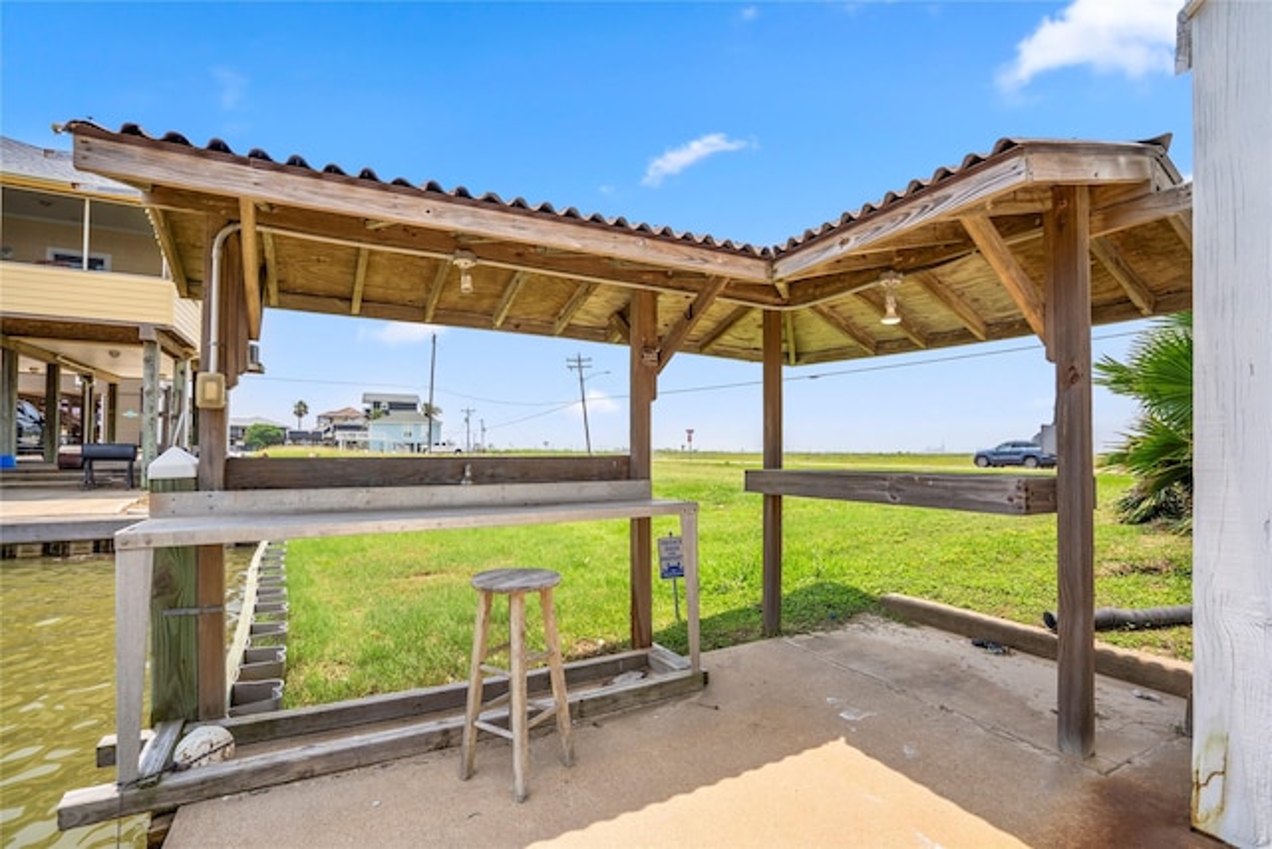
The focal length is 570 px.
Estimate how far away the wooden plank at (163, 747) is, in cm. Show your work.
Edge pixels: (168, 721), (146, 782)
Real span ≈ 26.6 cm
Span in pixels = √((168 - 146)² + (782 - 721)²) = 65 px
Depth = focal length · real span / span in pixels = 570 · 26.6 / 65 = 233.3 cm
